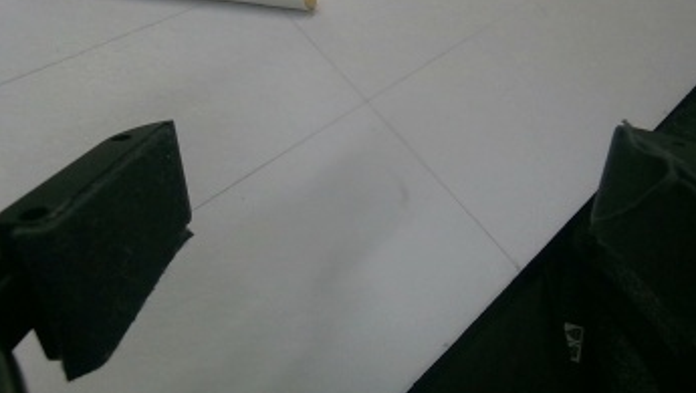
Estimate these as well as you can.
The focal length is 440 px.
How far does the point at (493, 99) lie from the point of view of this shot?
about 23.2 cm
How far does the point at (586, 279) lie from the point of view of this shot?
about 24.3 cm
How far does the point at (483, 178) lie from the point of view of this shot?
about 21.2 cm
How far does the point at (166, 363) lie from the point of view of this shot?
about 15.6 cm
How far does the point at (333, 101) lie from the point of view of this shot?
about 21.3 cm
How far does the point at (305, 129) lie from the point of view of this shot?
about 20.3 cm
